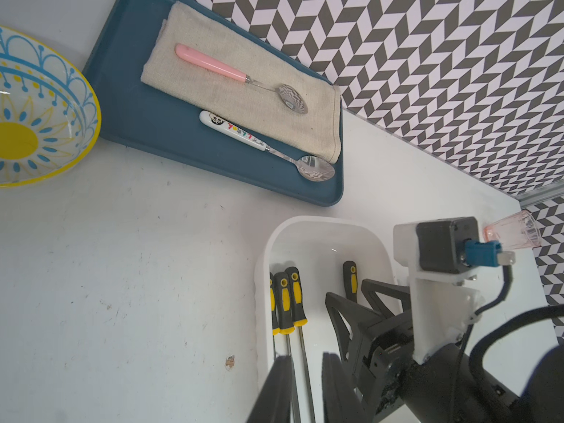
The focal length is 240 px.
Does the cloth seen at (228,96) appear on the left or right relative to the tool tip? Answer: For the cloth seen at (228,96), it's left.
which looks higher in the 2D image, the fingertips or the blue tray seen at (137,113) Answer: The blue tray seen at (137,113) is higher in the 2D image.
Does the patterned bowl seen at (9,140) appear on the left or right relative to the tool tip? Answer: For the patterned bowl seen at (9,140), it's left.
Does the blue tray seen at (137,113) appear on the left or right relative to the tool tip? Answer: For the blue tray seen at (137,113), it's left.
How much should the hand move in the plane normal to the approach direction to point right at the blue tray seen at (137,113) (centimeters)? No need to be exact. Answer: Go 17 cm to the left and 6 cm up.
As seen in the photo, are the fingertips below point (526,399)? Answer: No.
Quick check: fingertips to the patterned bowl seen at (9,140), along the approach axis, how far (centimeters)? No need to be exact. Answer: That'd be 16 cm.
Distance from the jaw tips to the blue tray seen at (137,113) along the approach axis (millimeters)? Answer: Approximately 237 mm.
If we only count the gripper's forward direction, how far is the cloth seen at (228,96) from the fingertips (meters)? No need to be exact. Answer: 0.30 m or so.
